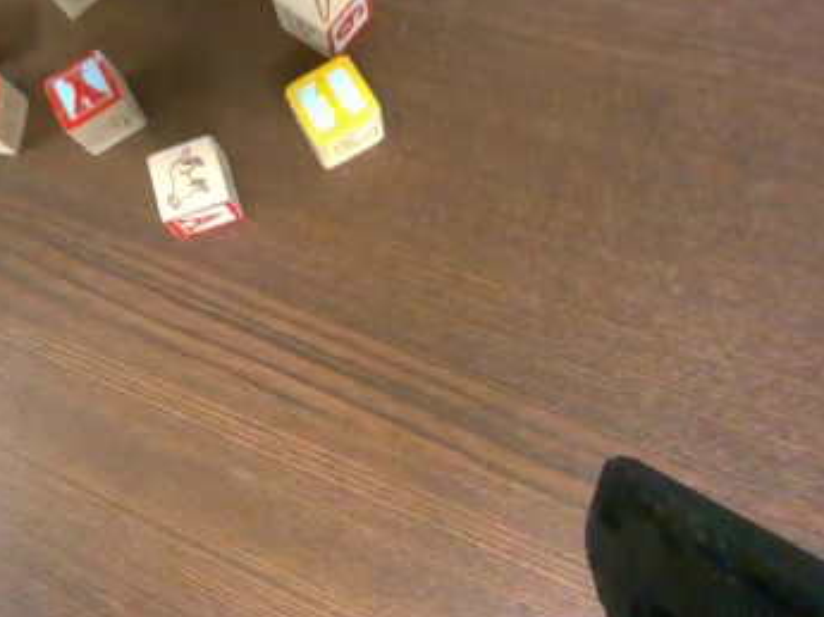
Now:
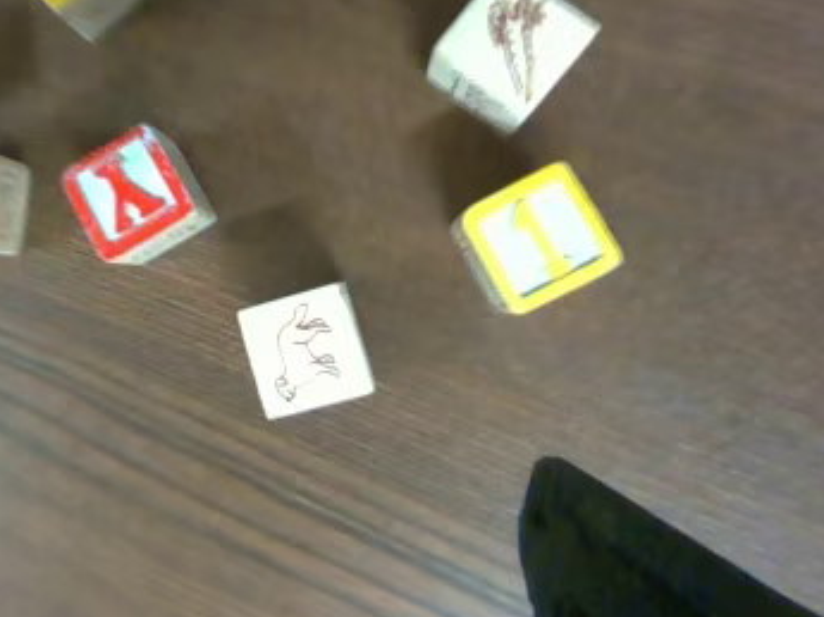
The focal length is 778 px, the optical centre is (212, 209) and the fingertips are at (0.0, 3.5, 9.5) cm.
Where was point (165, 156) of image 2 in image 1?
[108, 68]
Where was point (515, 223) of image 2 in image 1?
[317, 91]
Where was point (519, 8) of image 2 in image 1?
out of view
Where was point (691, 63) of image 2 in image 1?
[447, 12]
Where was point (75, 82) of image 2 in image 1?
[61, 45]
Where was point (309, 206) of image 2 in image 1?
[207, 112]
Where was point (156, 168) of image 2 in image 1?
[101, 74]
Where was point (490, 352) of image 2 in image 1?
[322, 197]
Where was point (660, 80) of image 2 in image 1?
[428, 23]
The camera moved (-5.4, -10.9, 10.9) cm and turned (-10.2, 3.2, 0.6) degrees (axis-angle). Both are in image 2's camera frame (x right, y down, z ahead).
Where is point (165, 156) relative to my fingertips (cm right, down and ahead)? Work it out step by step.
Match in image 1: (108, 68)
Lens distortion: small
Corrected for the turn = (108, 68) rotated by (10.2, -3.2, -0.6) degrees = (55, -82)
Shift in y = -82 - 156 = -238 px
Pixels from centre = -82 - 209 = -291 px
Depth = (focal length · move down - pixels from centre · move ahead) / shift = (778 · (-10.9) - (-291) · 10.9) / (-238) = (-8480.2 - (-3171.9)) / (-238) = -5308.3 / (-238) = 22.3 cm
Right of the camera = (x - centre x) · depth / focal length = (165 - 212) · 22.3 / 778 = -1.3 cm
Down from the camera = (y - centre y) · depth / focal length = (156 - 209) · 22.3 / 778 = -1.5 cm
Offset = (right, down, depth) - fingertips = (-1.3, -1.5, 22.3) - (0.0, 3.5, 9.5) = (-1.3, -5.0, 12.8) cm
Would closing now pinch that exact spot? no
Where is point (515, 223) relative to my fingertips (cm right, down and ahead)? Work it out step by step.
Match in image 1: (317, 91)
Lens distortion: small
Corrected for the turn = (317, 91) rotated by (10.2, -3.2, -0.6) degrees = (275, -56)
Shift in y = -56 - 223 = -279 px
Pixels from centre = -56 - 209 = -265 px
Depth = (focal length · move down - pixels from centre · move ahead) / shift = (778 · (-10.9) - (-265) · 10.9) / (-279) = (-8480.2 - (-2888.5)) / (-279) = -5591.7 / (-279) = 20.0 cm
Right of the camera = (x - centre x) · depth / focal length = (515 - 212) · 20.0 / 778 = 7.8 cm
Down from the camera = (y - centre y) · depth / focal length = (223 - 209) · 20.0 / 778 = 0.4 cm
Offset = (right, down, depth) - fingertips = (7.8, 0.4, 20.0) - (0.0, 3.5, 9.5) = (7.8, -3.1, 10.5) cm
Would closing now pinch that exact spot? no
